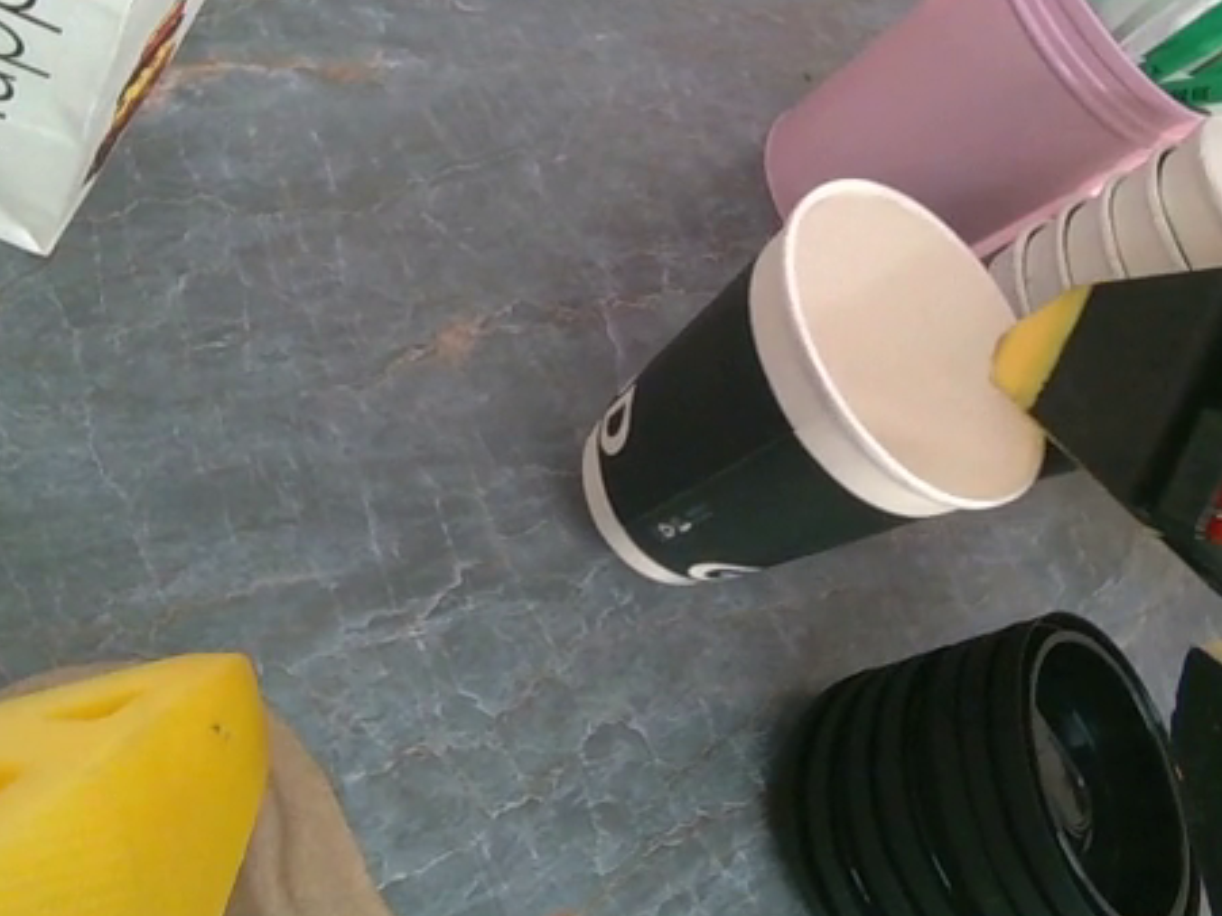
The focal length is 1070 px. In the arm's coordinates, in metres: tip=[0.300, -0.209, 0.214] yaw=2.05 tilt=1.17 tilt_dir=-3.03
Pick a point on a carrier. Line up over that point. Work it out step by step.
Carrier: at (307, 876)
Where the gripper would land: (128, 881)
Gap right in the picture ≈ 0.012 m
Gap up in the picture ≈ -0.004 m
Picture right, in the arm's axes = (cos(yaw), sin(yaw)) = (cos(2.05), sin(2.05)) = (-0.461, 0.887)
Picture up, in the arm's axes = (-sin(yaw), cos(yaw)) = (-0.887, -0.461)
Move = gap right × picture right + gap up × picture up = 0.012 × (-0.461, 0.887) + (-0.004) × (-0.887, -0.461) = (-0.002, 0.012) m
Target = tip + move = (0.300, -0.209) + (-0.002, 0.012) = (0.298, -0.197) m
Distance to move = √((-0.002)² + 0.012²) = 0.012 m
Lined up before the move (within 0.02 m)? 0.012 < 0.02, so yes
